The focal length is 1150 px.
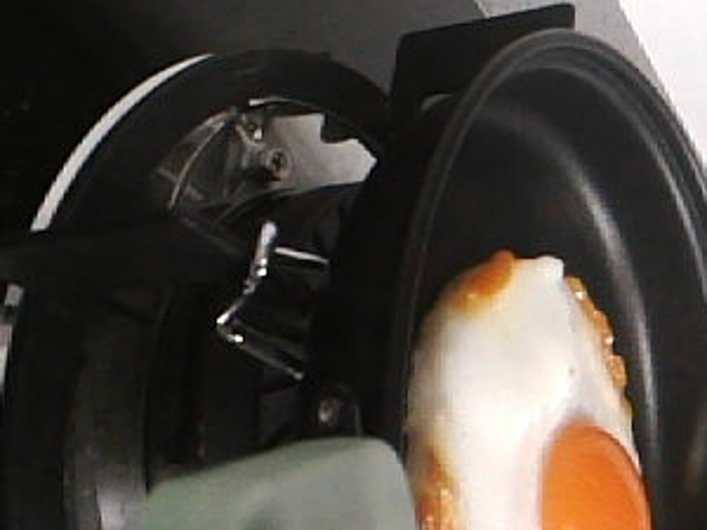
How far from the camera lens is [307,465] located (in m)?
0.099

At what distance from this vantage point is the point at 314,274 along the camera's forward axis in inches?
7.64

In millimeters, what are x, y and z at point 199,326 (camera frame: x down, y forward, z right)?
(12, 231, -31)

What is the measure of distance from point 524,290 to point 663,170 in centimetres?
6.8

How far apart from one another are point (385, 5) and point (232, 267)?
0.185m

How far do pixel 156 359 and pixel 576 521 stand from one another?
3.54 inches

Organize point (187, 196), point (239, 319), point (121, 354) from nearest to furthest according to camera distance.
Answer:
1. point (239, 319)
2. point (121, 354)
3. point (187, 196)

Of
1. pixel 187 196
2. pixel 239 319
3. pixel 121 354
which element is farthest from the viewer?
pixel 187 196

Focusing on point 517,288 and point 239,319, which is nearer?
point 239,319

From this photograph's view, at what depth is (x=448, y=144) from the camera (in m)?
0.183

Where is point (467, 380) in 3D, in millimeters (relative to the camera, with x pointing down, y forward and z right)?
(21, 212, 21)

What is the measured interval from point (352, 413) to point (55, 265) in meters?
0.063

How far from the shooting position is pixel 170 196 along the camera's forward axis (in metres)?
0.238

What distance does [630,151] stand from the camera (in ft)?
0.887

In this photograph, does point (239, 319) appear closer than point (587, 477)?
Yes

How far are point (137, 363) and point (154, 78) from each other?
6.2 centimetres

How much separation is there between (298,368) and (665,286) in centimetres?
13.0

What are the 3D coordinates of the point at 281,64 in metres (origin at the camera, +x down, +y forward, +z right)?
(-0.047, 0.268, -0.017)

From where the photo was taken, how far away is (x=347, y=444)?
11.2cm

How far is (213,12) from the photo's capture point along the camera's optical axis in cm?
27.6

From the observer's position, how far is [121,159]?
22.8 cm

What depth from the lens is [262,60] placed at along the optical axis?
0.863 feet
